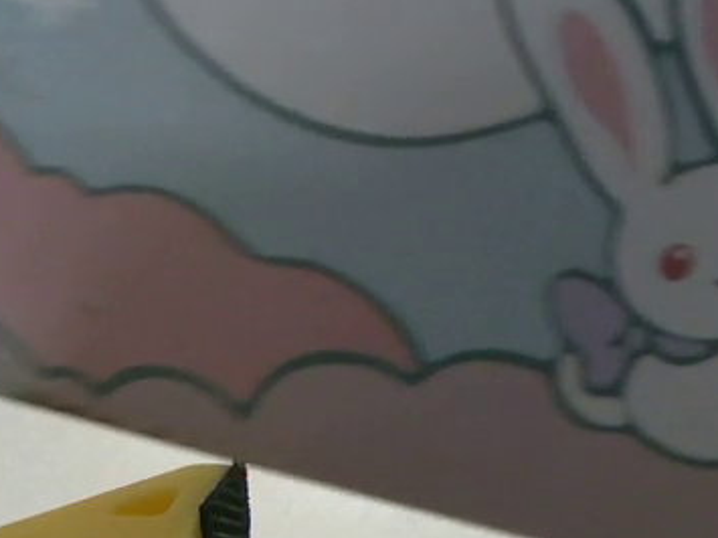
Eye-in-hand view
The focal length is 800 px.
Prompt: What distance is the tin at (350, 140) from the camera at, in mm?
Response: 50 millimetres

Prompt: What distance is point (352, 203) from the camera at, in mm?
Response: 52 millimetres

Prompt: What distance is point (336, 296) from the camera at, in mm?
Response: 54 millimetres

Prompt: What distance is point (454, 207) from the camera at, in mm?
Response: 50 millimetres

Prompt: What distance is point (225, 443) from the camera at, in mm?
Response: 58 millimetres

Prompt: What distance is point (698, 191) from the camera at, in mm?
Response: 47 millimetres

